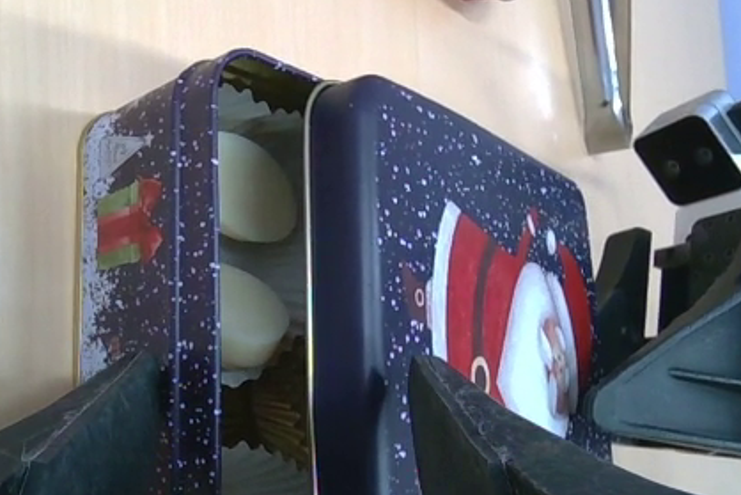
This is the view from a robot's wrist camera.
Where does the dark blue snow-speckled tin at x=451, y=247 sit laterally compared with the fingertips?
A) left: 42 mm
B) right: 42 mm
B
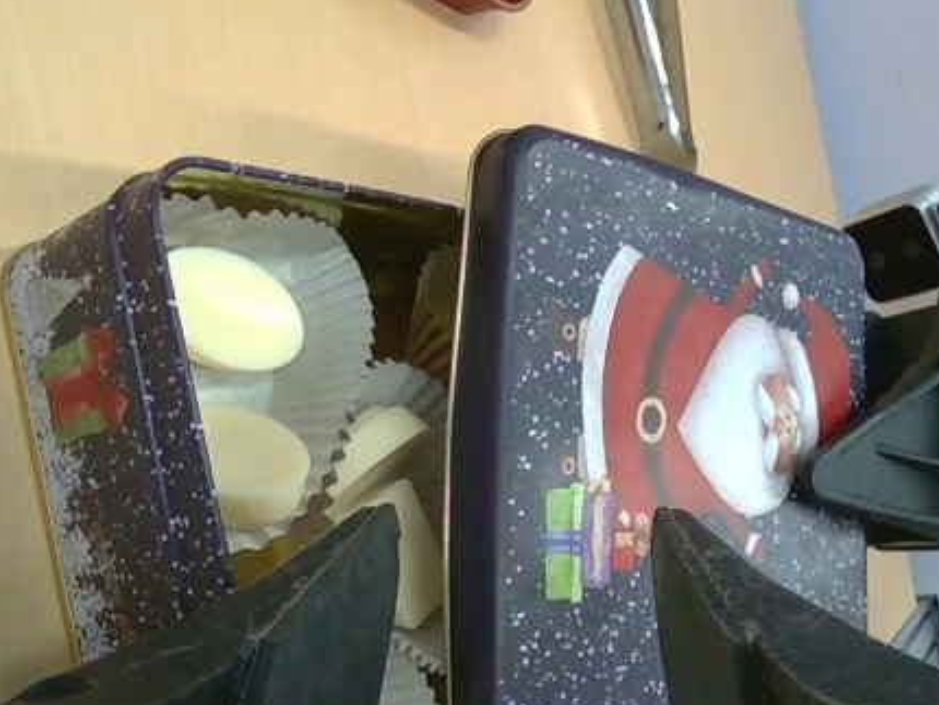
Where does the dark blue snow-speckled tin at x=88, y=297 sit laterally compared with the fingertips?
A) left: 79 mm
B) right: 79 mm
A
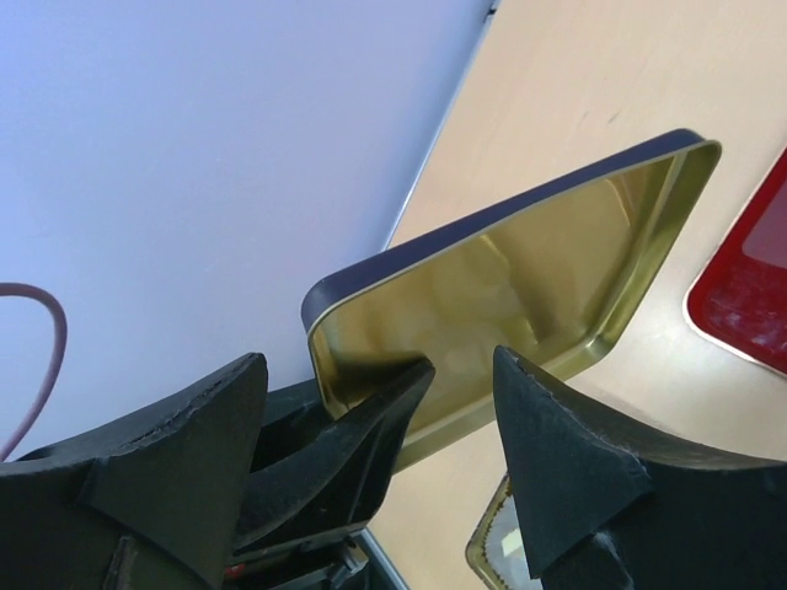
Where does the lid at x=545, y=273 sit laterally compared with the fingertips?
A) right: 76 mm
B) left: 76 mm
A
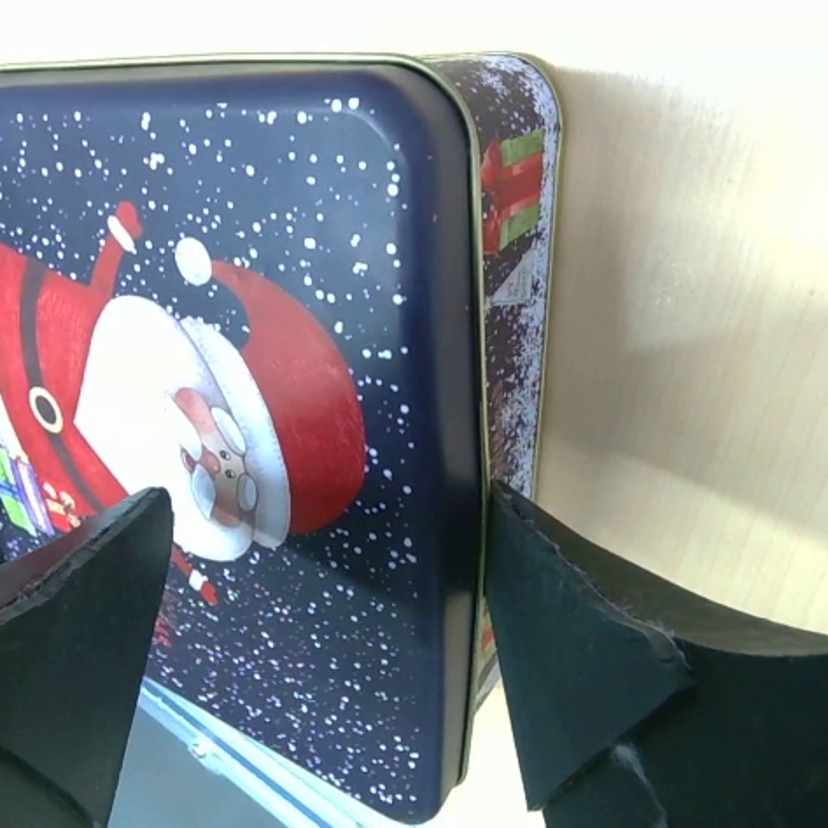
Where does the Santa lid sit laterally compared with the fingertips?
Left: 6 mm
